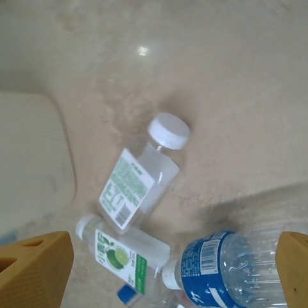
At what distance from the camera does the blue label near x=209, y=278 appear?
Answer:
around 21.0 cm
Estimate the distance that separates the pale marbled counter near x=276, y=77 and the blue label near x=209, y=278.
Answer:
around 17.9 cm
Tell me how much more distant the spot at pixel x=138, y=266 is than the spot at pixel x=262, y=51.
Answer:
around 9.5 cm
